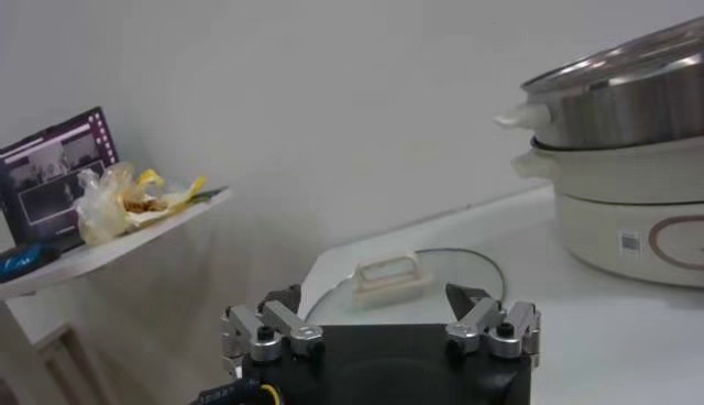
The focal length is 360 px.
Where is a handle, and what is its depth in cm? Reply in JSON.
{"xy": [529, 116], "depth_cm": 39.4}
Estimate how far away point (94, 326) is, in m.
1.089
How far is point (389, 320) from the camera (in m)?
0.472
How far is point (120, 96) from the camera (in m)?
0.849
